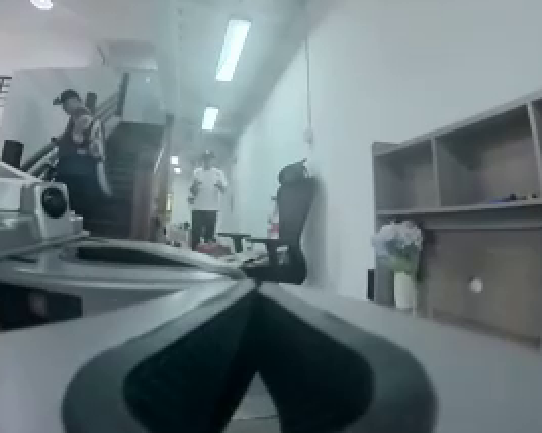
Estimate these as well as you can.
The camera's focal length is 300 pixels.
Prompt: Compute the depth of point (462, 144) in camera coordinates. Tell me briefly.
Response: 2.5 ft.

Prompt: Need to know how much deeper point (274, 71) is than point (298, 138). Tell me briefly.
Response: 2.0 ft more distance.

Prompt: camera distance: point (391, 158) less than point (286, 170)?
Response: Yes.

Prompt: At what distance from the camera does point (365, 282) appear? Tell me briefly.
Response: Its depth is about 4.6 ft.

Prompt: camera to point (290, 1) distance pls
Tell me briefly.
Response: Roughly 6.9 ft from the viewpoint.

Prompt: How far apart are point (462, 144) and point (274, 71) in real space, point to point? Tell me briefly.
Response: I get 8.1 ft.

